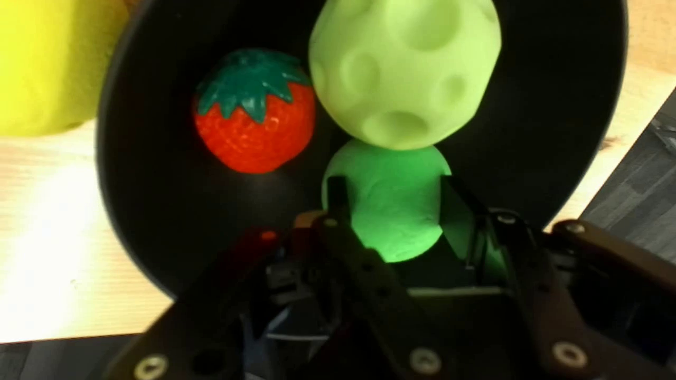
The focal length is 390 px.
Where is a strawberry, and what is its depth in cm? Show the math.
Pixel: (259, 129)
Endpoints: (194, 111), (315, 111)
Apparent size = 315 - 194 = 121 px
Real size ≈ 4.4 cm
Depth = focal length × real size / apparent size = 390 × 4.4 / 121 = 14.2 cm
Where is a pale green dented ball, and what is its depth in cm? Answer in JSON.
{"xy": [406, 74], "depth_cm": 11.4}
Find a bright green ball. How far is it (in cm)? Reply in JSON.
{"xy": [396, 227], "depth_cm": 15.6}
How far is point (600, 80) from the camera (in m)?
0.161
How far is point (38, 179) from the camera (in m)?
0.165
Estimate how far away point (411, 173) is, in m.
0.155
